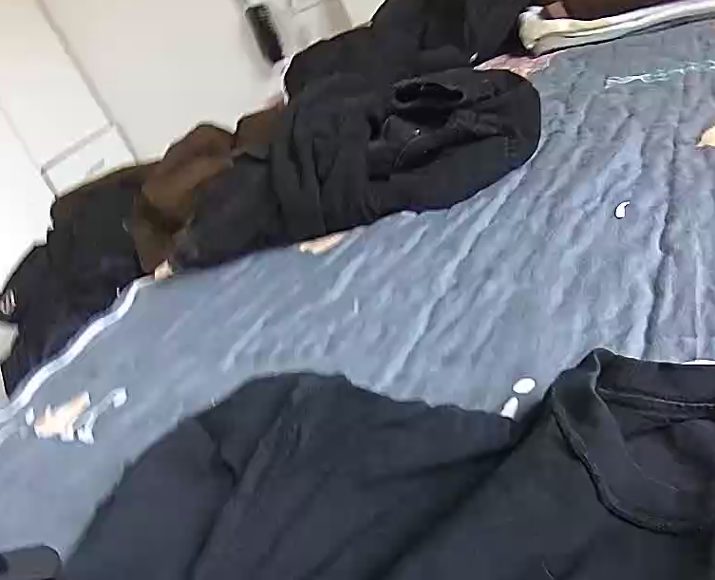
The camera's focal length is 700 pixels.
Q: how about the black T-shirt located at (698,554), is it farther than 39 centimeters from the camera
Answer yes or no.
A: No.
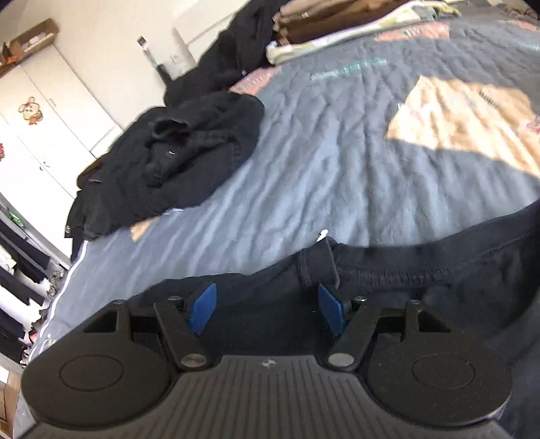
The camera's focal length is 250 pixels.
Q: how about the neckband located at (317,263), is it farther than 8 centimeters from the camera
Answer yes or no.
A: Yes.
